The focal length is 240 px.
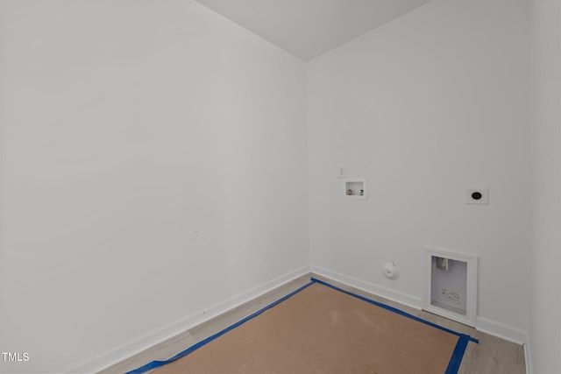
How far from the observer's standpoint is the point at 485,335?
1.62m

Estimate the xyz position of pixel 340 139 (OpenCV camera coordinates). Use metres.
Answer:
(0.63, -0.49, 2.48)

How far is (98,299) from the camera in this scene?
1.42m

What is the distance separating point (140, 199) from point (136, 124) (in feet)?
1.62

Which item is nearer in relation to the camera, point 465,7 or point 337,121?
point 465,7

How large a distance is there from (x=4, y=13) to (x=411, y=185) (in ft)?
8.92

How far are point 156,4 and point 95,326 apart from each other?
2.11 metres

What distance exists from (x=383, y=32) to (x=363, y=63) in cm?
28

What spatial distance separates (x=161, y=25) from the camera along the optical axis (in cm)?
167

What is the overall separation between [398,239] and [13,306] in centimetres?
254

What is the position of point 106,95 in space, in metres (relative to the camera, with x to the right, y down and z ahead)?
(-1.06, -0.55, 1.44)

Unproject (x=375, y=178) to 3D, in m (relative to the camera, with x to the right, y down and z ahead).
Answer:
(0.89, -0.08, 2.22)

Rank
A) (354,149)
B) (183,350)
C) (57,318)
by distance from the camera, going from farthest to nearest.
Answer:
(354,149) → (183,350) → (57,318)

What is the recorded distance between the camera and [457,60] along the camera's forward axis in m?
1.74

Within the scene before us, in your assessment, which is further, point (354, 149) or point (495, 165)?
point (354, 149)

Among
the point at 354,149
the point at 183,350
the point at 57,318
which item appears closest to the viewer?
the point at 57,318

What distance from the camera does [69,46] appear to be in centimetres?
133

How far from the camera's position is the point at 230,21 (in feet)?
6.80

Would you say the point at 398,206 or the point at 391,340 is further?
the point at 398,206

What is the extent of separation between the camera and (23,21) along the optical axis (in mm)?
1204

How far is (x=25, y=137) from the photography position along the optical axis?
3.98ft

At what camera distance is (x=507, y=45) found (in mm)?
1541

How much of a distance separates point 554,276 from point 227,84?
7.13 feet
